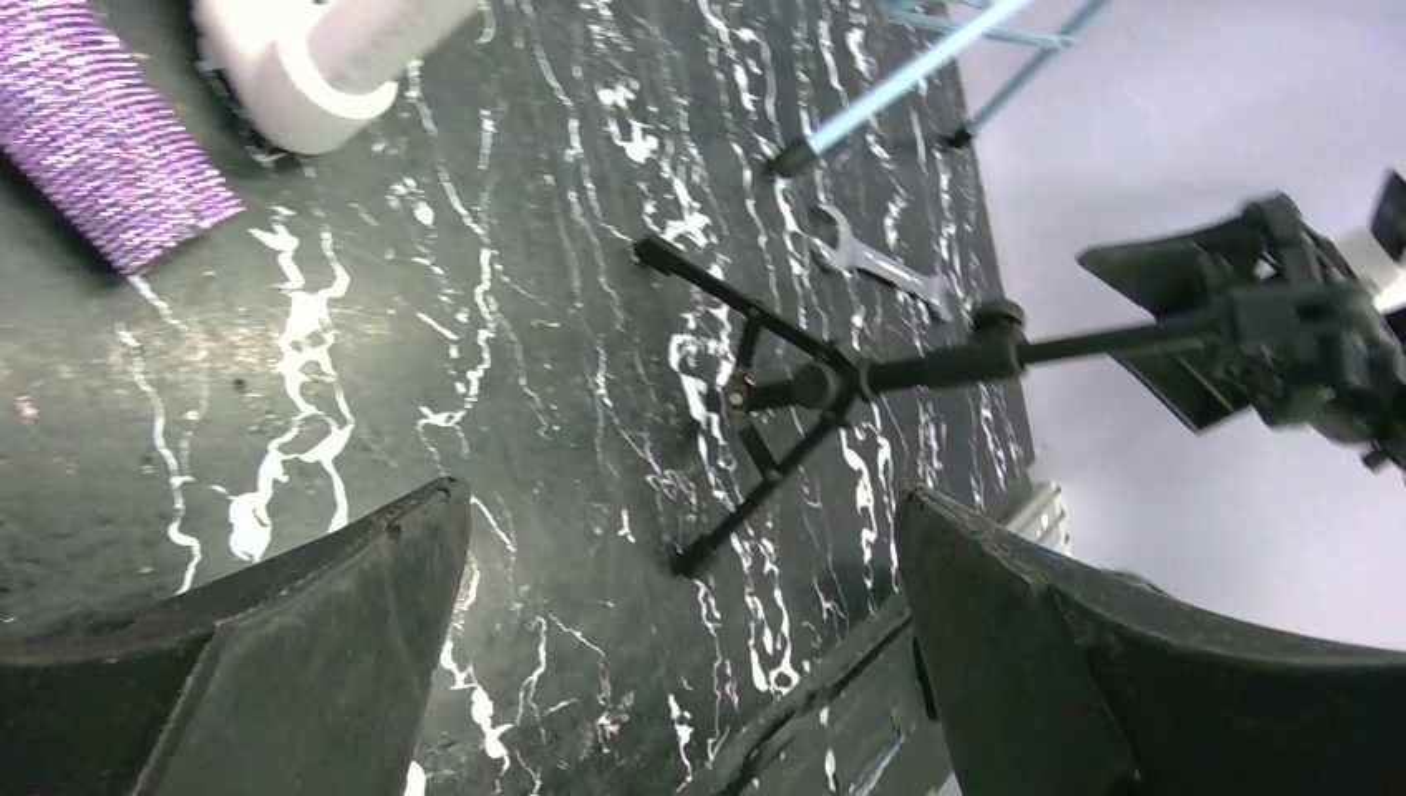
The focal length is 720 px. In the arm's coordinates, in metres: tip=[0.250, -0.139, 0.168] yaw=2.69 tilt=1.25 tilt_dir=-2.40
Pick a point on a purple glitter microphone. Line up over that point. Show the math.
Purple glitter microphone: at (100, 145)
Going straight down, the gripper lands at: (357, 515)
Gap right in the image ≈ -0.089 m
Gap up in the image ≈ 0.089 m
Image right, in the arm's axes = (cos(yaw), sin(yaw)) = (cos(2.69), sin(2.69)) = (-0.900, 0.436)
Image up, in the arm's axes = (-sin(yaw), cos(yaw)) = (-0.436, -0.900)
Move = gap right × image right + gap up × image up = -0.089 × (-0.900, 0.436) + 0.089 × (-0.436, -0.900) = (0.041, -0.119) m
Target = tip + move = (0.250, -0.139) + (0.041, -0.119) = (0.291, -0.258) m
Distance to move = √(0.041² + (-0.119)²) = 0.126 m
Already lined up (within 0.02 m)? 0.126 ≥ 0.02, so no
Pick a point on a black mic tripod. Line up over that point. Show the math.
Black mic tripod: at (1257, 315)
Going straight down, the gripper lands at: (357, 515)
Gap right in the image ≈ 0.195 m
Gap up in the image ≈ 0.067 m
Image right, in the arm's axes = (cos(yaw), sin(yaw)) = (cos(2.69), sin(2.69)) = (-0.900, 0.436)
Image up, in the arm's axes = (-sin(yaw), cos(yaw)) = (-0.436, -0.900)
Move = gap right × image right + gap up × image up = 0.195 × (-0.900, 0.436) + 0.067 × (-0.436, -0.900) = (-0.205, 0.025) m
Target = tip + move = (0.250, -0.139) + (-0.205, 0.025) = (0.045, -0.114) m
Distance to move = √((-0.205)² + 0.025²) = 0.207 m
Already lined up (within 0.02 m)? 0.207 ≥ 0.02, so no
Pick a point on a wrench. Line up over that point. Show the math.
Wrench: at (846, 257)
Going straight down, the gripper lands at: (357, 515)
Gap right in the image ≈ 0.326 m
Gap up in the image ≈ 0.196 m
Image right, in the arm's axes = (cos(yaw), sin(yaw)) = (cos(2.69), sin(2.69)) = (-0.900, 0.436)
Image up, in the arm's axes = (-sin(yaw), cos(yaw)) = (-0.436, -0.900)
Move = gap right × image right + gap up × image up = 0.326 × (-0.900, 0.436) + 0.196 × (-0.436, -0.900) = (-0.379, -0.034) m
Target = tip + move = (0.250, -0.139) + (-0.379, -0.034) = (-0.129, -0.173) m
Distance to move = √((-0.379)² + (-0.034)²) = 0.381 m
Already lined up (within 0.02 m)? 0.381 ≥ 0.02, so no
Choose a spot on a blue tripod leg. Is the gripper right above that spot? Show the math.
Blue tripod leg: at (808, 148)
Going straight down, the gripper lands at: (357, 515)
Gap right in the image ≈ 0.246 m
Gap up in the image ≈ 0.238 m
Image right, in the arm's axes = (cos(yaw), sin(yaw)) = (cos(2.69), sin(2.69)) = (-0.900, 0.436)
Image up, in the arm's axes = (-sin(yaw), cos(yaw)) = (-0.436, -0.900)
Move = gap right × image right + gap up × image up = 0.246 × (-0.900, 0.436) + 0.238 × (-0.436, -0.900) = (-0.325, -0.107) m
Target = tip + move = (0.250, -0.139) + (-0.325, -0.107) = (-0.075, -0.246) m
Distance to move = √((-0.325)² + (-0.107)²) = 0.342 m
Lined up (within 0.02 m)? 0.342 ≥ 0.02, so no
